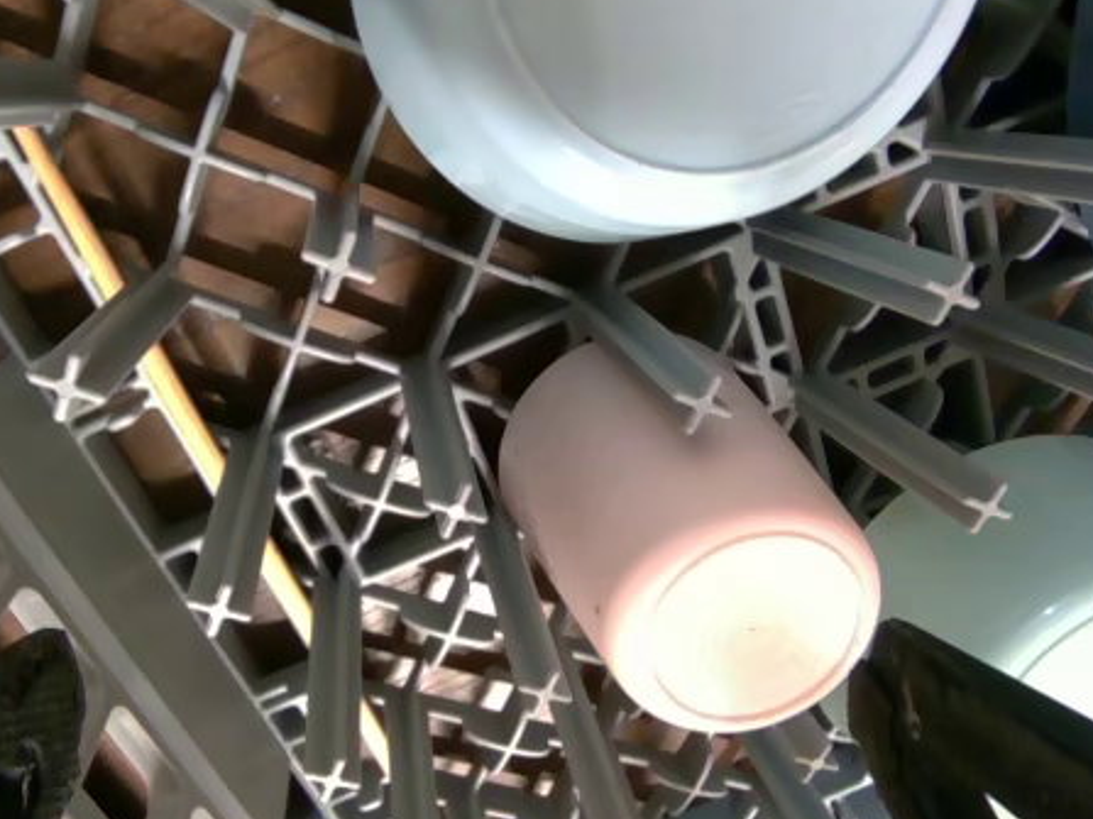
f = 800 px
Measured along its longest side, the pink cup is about 99 millimetres.
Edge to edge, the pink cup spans 59 millimetres.
